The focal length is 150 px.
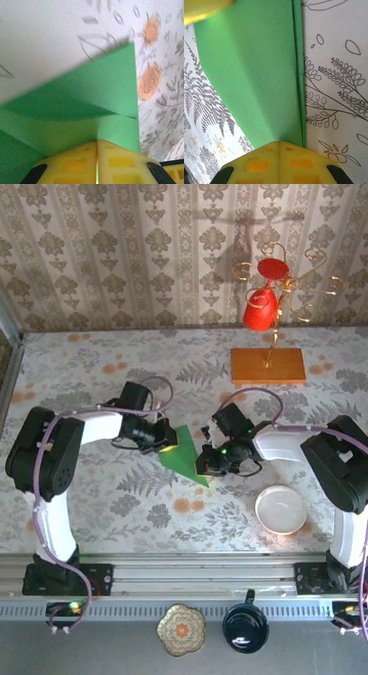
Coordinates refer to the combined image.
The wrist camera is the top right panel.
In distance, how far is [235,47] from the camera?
0.306 ft

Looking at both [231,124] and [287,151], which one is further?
[231,124]

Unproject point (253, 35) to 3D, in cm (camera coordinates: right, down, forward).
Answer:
(-1.2, -3.0, 8.0)

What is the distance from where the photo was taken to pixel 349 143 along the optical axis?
6.4 centimetres

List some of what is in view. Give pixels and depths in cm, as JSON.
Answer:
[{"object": "long layered paper", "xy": [253, 72], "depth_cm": 8.8}]

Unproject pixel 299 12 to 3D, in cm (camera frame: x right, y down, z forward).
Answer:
(1.0, -3.3, 6.2)

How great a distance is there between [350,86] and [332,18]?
1.04 inches

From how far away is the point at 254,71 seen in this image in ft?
0.29

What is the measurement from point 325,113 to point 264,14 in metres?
0.06

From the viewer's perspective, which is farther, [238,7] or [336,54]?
[238,7]

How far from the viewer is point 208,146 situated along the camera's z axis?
17.9cm

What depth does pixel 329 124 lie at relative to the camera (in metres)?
0.07

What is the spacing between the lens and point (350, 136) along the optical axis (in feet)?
0.21

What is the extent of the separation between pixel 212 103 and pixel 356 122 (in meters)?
0.12

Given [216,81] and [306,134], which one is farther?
[216,81]

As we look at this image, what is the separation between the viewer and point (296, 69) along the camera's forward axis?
0.233ft

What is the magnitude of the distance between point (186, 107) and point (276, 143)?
0.16 metres

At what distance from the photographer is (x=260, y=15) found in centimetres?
7.3
